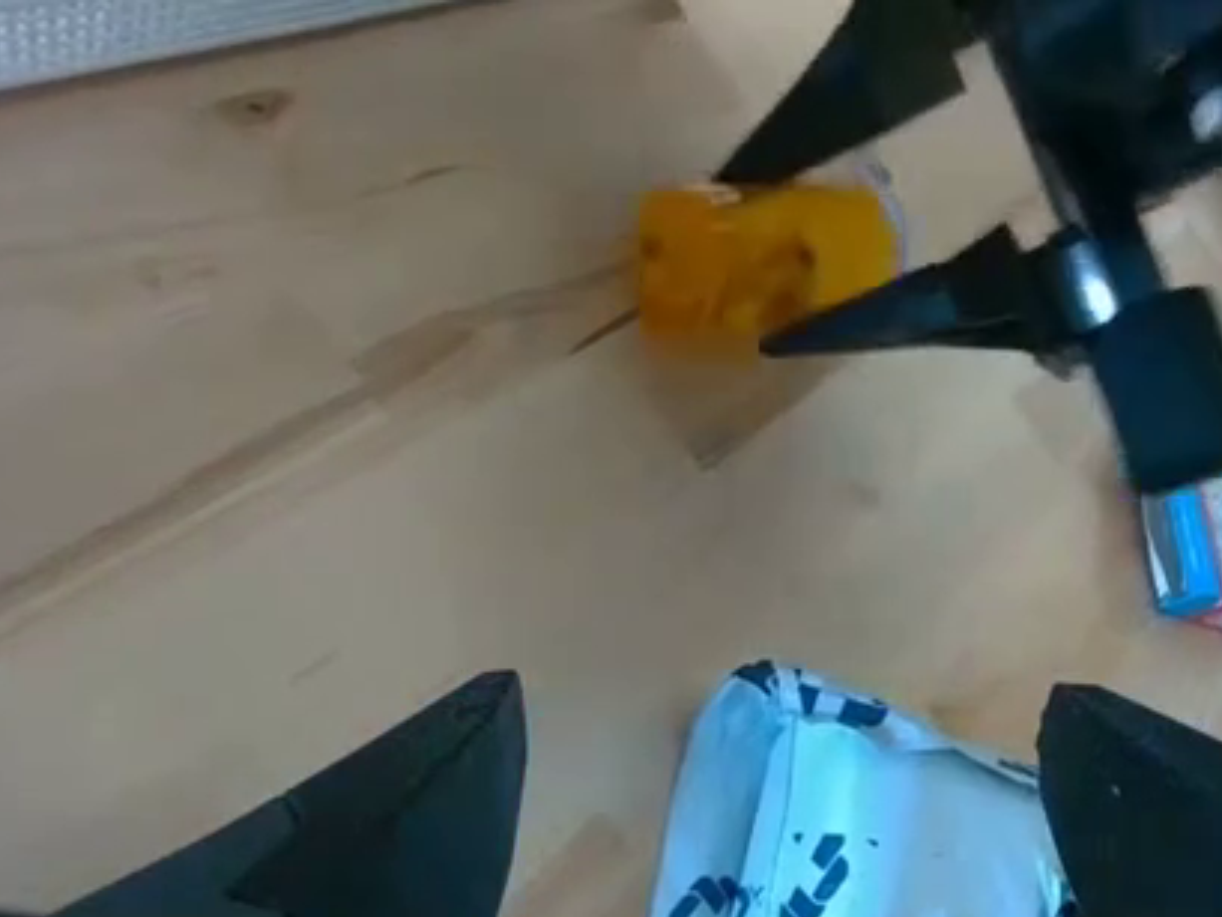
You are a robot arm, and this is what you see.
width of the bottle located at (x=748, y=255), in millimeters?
36

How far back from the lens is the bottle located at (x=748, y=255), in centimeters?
24.3

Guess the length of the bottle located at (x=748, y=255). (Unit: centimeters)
7.0

